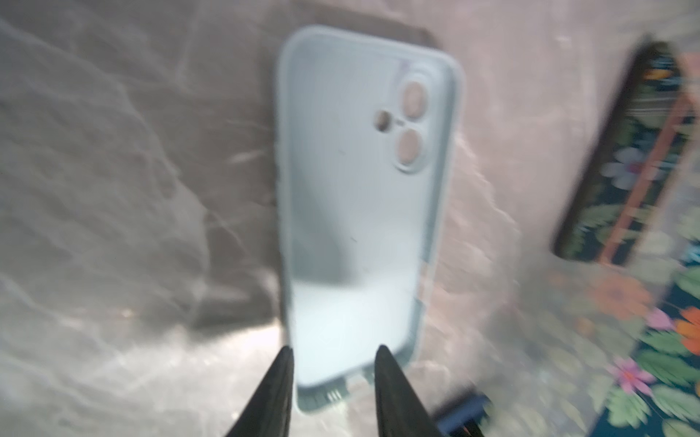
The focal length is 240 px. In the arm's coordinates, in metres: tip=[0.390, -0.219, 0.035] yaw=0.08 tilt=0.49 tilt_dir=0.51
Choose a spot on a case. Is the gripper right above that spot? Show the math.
Case: pixel (363, 188)
Going straight down, the gripper lands at: (313, 327)
Gap right in the picture ~ 0.022 m
Gap up in the picture ~ 0.058 m
Picture right, in the arm's axes = (cos(yaw), sin(yaw)) = (cos(0.08), sin(0.08)) = (0.997, 0.080)
Picture up, in the arm's axes = (-sin(yaw), cos(yaw)) = (-0.080, 0.997)
Move = gap right * picture right + gap up * picture up = 0.022 * (0.997, 0.080) + 0.058 * (-0.080, 0.997) = (0.017, 0.060) m
Goal = tip + move = (0.390, -0.219) + (0.017, 0.060) = (0.407, -0.159) m
Distance to move = sqrt(0.017**2 + 0.060**2) = 0.062 m
Lined up (within 0.02 m)? 0.062 >= 0.02, so no
